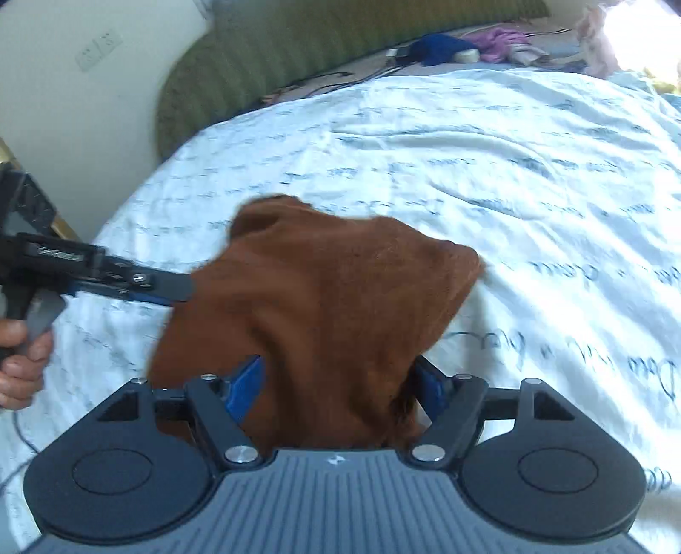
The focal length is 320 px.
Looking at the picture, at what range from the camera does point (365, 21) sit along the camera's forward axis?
0.873m

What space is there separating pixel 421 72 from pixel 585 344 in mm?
790

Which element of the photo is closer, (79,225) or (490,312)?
(490,312)

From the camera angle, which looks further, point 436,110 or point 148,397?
point 436,110

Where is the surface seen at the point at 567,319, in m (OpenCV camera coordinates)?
(0.135, 0.020, 0.150)

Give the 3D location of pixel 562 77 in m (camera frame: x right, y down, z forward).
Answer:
(0.322, -0.296, 0.291)

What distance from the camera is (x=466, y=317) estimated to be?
18.2 cm

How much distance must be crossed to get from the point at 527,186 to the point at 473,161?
65 millimetres

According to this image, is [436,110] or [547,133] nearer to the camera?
[547,133]

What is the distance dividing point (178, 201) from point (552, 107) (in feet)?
1.843

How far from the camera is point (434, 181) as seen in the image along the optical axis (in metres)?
0.277

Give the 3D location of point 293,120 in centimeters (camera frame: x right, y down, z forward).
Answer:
(-7.1, -27.5, 47.7)

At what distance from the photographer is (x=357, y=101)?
42.1 centimetres

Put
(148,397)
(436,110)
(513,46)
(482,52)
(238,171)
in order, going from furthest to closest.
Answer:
(482,52)
(513,46)
(238,171)
(436,110)
(148,397)

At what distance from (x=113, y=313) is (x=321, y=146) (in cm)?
35.1

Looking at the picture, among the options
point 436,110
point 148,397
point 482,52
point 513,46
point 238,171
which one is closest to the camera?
point 148,397

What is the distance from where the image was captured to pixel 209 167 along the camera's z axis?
0.499 m

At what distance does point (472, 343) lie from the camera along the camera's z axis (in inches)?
6.73

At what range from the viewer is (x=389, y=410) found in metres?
0.110

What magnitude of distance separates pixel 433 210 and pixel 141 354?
12.13 inches

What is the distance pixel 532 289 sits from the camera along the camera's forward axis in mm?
174

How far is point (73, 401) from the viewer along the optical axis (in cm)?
26.8

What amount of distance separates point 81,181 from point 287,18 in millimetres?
932
